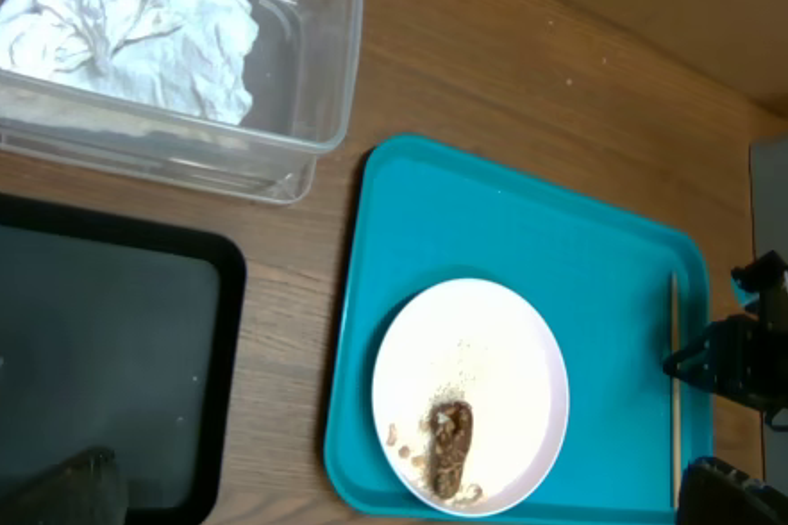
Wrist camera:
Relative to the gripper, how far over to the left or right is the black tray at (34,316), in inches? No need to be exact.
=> left by 9 in
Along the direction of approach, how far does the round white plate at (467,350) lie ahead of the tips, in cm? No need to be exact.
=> 33 cm
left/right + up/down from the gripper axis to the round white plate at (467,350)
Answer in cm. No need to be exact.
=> right by 5 cm, down by 20 cm
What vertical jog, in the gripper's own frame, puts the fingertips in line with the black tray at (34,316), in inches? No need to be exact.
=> down by 4 in
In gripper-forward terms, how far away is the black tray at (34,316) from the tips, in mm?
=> 236 mm
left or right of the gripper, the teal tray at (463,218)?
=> right
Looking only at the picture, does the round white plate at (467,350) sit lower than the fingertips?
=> nope
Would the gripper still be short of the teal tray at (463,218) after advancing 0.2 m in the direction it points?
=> yep
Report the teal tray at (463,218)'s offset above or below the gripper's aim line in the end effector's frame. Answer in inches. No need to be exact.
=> down by 4 in
